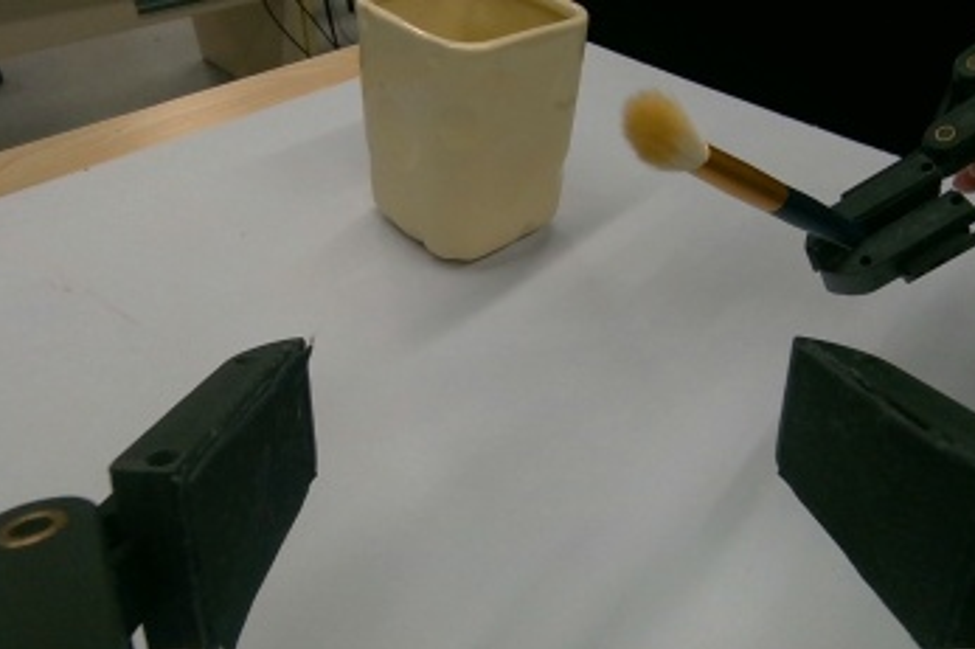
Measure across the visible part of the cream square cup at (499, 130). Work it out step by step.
Actual size ≈ 9.6 cm
Edges: (366, 130), (571, 130)
Apparent size = 571 − 366 = 205 px
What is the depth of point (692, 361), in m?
0.268
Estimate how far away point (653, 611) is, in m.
0.192
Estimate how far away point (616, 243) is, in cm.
32.7
